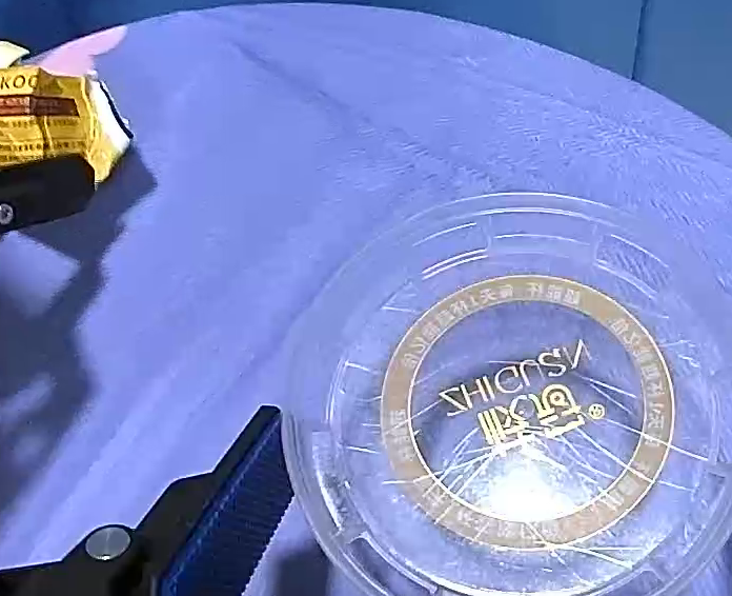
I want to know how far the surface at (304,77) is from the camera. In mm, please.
238 mm.
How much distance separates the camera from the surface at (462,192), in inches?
Approximately 7.6 in.
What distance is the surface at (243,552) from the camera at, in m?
I'd say 0.101 m.
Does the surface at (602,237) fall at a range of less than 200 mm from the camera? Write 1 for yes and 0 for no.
1
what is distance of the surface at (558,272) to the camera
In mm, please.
Somewhere near 123 mm.
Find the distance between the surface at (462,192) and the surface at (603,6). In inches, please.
Just about 11.0 in.
